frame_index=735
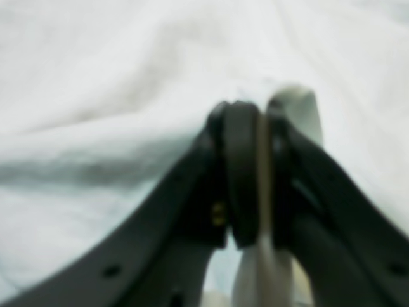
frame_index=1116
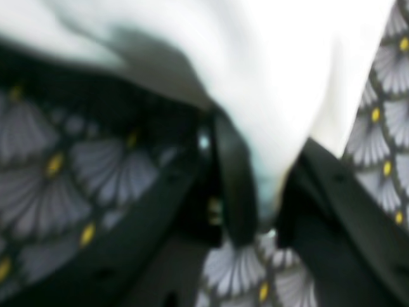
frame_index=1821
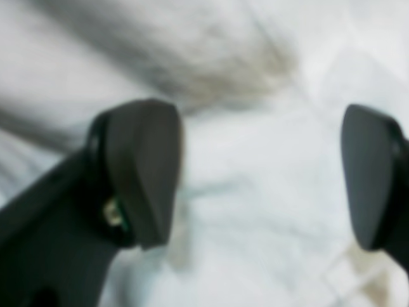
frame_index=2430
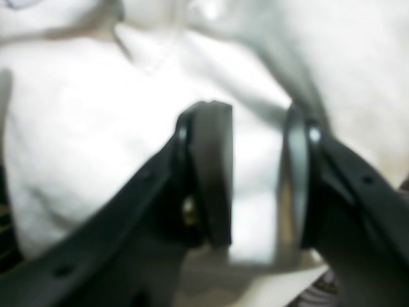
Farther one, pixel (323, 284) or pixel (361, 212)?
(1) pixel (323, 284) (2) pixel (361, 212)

(1) pixel (323, 284)

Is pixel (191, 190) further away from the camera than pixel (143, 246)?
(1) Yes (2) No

(1) Yes

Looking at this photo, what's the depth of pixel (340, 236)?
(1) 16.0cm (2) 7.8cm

(2) 7.8cm

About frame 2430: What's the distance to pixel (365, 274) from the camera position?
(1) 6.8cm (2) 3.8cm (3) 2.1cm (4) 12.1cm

(1) 6.8cm

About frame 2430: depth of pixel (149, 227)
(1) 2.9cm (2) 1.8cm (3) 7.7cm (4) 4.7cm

(3) 7.7cm

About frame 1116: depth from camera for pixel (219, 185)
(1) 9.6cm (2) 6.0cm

(1) 9.6cm

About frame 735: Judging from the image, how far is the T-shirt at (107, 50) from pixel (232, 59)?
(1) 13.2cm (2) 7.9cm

(2) 7.9cm

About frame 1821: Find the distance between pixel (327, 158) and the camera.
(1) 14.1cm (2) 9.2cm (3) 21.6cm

(1) 14.1cm

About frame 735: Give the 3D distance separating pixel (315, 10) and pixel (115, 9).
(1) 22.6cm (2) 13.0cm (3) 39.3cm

(2) 13.0cm

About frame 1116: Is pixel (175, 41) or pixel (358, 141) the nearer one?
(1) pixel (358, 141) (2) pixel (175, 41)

(2) pixel (175, 41)

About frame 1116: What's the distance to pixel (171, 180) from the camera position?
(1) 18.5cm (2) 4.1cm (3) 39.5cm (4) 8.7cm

(4) 8.7cm

